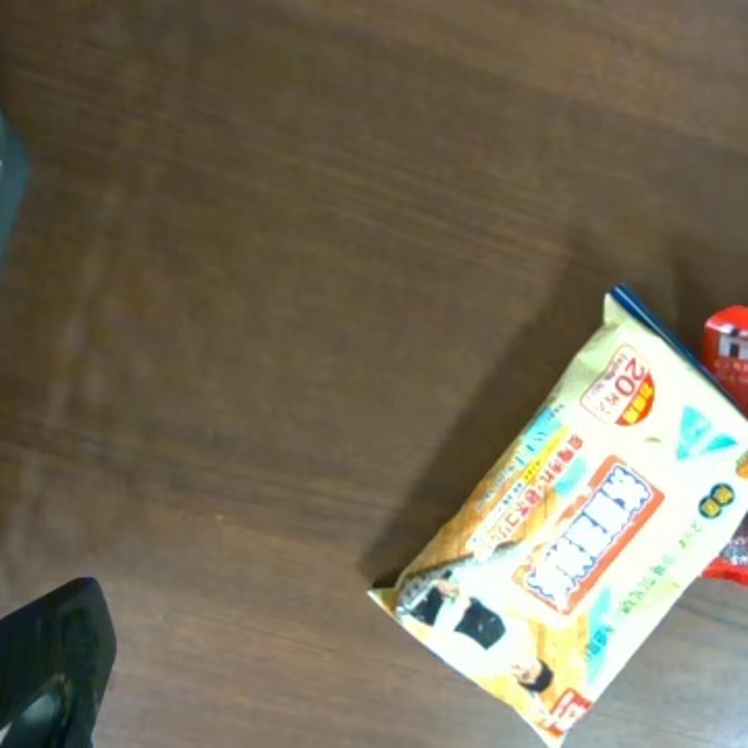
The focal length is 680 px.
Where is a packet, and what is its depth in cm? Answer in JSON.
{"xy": [549, 578], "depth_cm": 34.6}
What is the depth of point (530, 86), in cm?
37.6
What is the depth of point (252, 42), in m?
0.362
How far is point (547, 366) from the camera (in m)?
0.381
